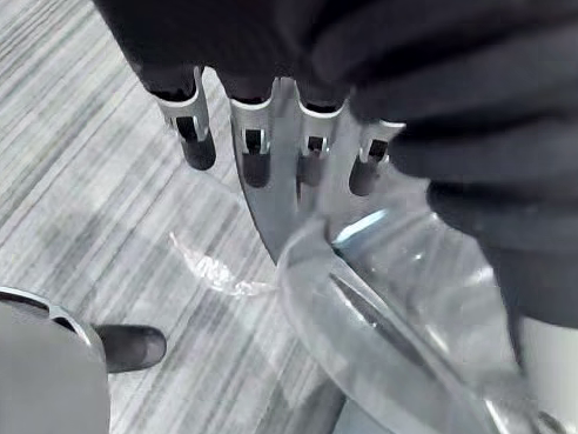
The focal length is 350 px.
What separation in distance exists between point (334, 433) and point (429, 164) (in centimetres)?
67.2

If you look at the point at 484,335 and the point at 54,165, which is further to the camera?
the point at 54,165

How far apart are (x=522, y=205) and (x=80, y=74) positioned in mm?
731

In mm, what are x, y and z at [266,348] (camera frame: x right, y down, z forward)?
(-40, 228, 606)

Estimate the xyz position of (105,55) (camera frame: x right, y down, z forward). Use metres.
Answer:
(-0.312, -0.273, 0.660)

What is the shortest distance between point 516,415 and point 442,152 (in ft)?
0.78

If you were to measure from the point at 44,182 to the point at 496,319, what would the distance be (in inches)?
24.57

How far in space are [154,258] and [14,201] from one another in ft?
0.66

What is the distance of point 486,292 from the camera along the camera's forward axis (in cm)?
24.3

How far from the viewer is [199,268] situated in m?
0.61

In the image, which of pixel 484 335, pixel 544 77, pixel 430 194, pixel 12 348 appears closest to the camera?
pixel 544 77

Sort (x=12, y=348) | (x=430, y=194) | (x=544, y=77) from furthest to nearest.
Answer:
(x=12, y=348) → (x=430, y=194) → (x=544, y=77)

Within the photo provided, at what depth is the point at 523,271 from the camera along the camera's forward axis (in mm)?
67

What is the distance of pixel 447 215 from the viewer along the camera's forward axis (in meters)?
0.07

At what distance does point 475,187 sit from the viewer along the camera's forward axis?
6.3 cm

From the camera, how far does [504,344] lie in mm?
232

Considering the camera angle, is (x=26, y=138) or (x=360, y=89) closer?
(x=360, y=89)

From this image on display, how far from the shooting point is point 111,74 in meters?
0.65

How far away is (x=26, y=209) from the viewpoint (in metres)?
0.56

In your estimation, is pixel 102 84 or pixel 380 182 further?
pixel 102 84

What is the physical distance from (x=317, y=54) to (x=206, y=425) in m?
0.61

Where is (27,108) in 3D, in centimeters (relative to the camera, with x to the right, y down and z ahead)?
(-39.9, -16.4, 59.7)

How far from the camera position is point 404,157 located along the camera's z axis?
0.218 ft
